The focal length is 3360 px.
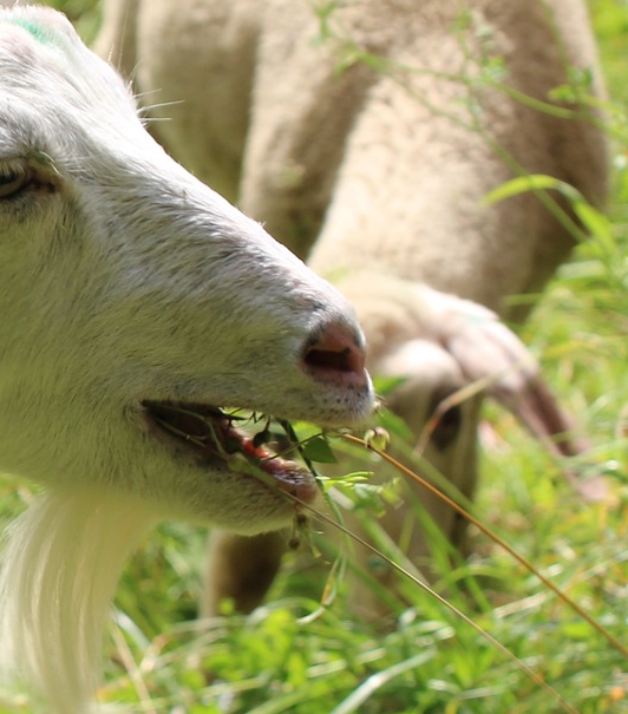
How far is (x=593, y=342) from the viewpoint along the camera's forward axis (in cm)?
931

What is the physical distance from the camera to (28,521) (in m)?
4.49

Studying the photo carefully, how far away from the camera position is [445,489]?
7482 mm

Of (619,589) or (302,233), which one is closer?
(619,589)

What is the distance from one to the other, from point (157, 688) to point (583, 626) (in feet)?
5.09

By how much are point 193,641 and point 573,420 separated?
1.11 metres

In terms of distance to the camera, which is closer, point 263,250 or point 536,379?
point 263,250

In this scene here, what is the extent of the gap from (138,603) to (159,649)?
1.17ft

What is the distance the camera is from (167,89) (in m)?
9.48

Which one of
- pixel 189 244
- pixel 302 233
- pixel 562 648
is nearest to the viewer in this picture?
pixel 189 244

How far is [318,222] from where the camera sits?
28.1 feet

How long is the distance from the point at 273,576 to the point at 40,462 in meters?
3.99

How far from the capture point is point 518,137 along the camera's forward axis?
841 cm

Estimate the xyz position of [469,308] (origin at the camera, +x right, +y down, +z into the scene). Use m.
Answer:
(0.34, -0.11, 7.46)

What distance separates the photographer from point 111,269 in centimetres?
397

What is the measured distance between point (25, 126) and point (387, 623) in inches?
150

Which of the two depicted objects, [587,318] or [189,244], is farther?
[587,318]

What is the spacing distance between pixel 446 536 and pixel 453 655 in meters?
0.87

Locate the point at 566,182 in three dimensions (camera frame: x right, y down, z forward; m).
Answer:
(0.65, -0.45, 8.73)

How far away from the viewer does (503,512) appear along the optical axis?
8928 mm

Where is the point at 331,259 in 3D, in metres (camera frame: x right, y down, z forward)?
(0.04, -0.22, 7.67)

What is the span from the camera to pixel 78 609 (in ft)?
15.3

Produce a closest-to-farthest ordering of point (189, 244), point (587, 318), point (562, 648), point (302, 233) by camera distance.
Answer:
1. point (189, 244)
2. point (562, 648)
3. point (302, 233)
4. point (587, 318)
